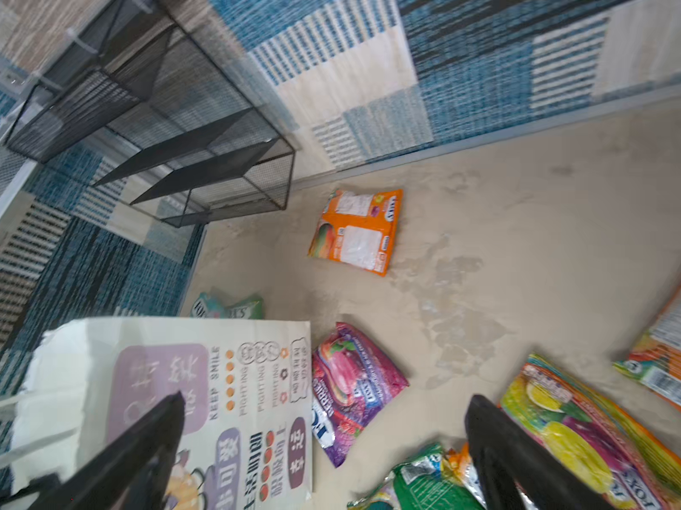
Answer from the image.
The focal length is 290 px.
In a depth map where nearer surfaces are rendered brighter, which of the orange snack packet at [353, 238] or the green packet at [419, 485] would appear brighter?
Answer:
the green packet
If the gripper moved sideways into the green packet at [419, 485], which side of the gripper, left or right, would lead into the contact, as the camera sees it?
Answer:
right
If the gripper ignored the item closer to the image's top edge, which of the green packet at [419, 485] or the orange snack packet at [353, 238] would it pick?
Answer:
the green packet
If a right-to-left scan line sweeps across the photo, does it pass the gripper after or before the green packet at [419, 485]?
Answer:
after
